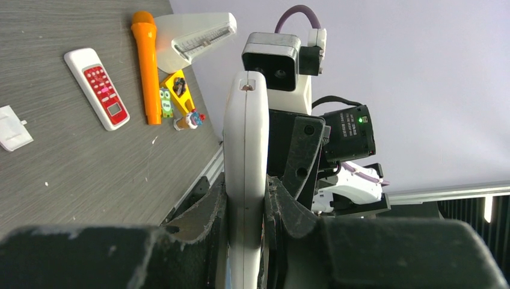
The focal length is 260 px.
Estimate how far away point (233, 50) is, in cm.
76.8
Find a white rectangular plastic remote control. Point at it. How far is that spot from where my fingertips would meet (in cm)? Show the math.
Where the fingertips would meet: at (249, 177), depth ≈ 14.9 cm
White rectangular plastic remote control: at (82, 58), depth ≈ 40.4 cm
Forward = object depth - fingertip depth = 40.4 - 14.9 = 25.5 cm
Right of the fingertips ≈ -26.8 cm
Down from the fingertips ≈ -15.4 cm
Distance = √(forward² + right² + down²) = √(25.5² + (-26.8)² + (-15.4)²) = 40.1 cm
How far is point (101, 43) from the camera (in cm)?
46.4
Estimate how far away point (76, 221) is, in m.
0.37
